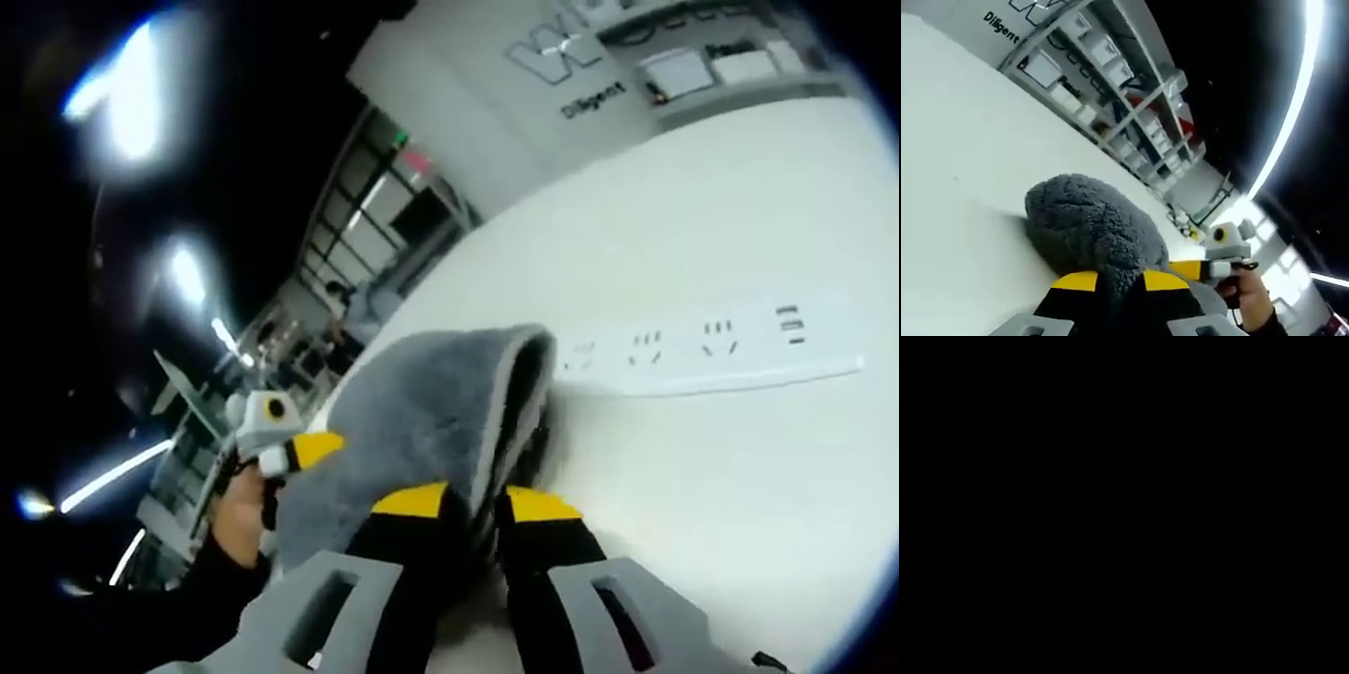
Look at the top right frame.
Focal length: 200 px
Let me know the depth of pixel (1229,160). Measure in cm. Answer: About 485.7 centimetres.
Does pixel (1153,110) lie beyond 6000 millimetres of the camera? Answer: no
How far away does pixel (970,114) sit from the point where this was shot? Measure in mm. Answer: Approximately 189 millimetres.
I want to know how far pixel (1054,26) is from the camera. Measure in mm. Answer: Close to 1282 millimetres.
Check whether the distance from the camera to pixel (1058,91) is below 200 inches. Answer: yes
